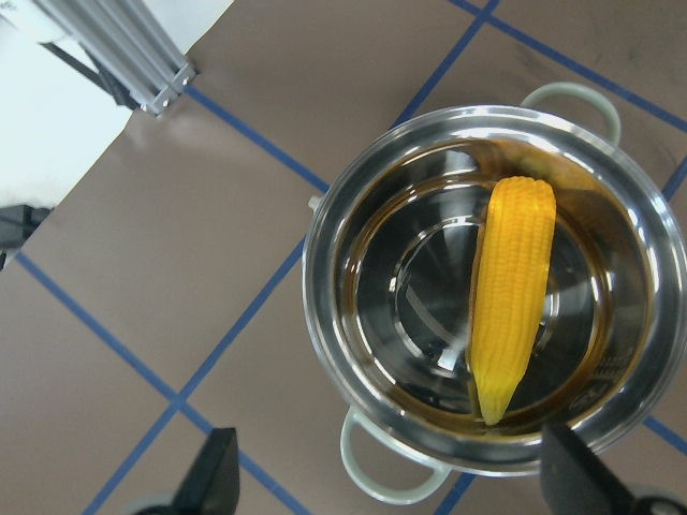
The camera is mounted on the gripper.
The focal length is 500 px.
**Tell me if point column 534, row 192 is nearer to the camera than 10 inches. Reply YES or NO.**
NO.

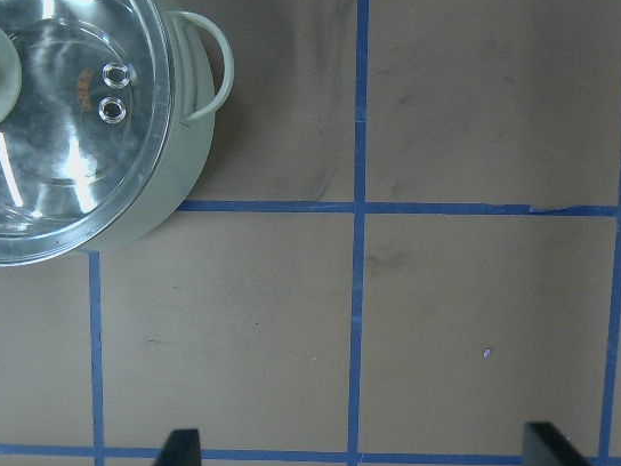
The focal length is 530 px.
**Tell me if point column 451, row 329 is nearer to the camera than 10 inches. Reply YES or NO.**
NO.

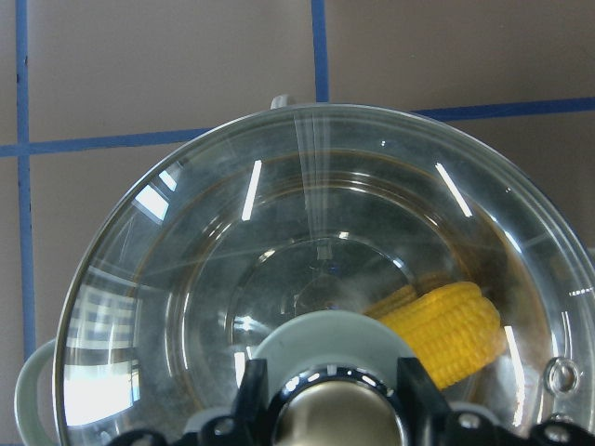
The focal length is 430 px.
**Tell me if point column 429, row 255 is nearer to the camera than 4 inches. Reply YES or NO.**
NO.

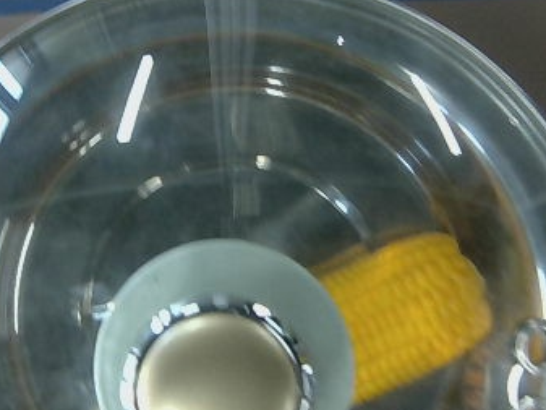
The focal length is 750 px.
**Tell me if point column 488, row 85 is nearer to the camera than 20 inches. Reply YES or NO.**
YES.

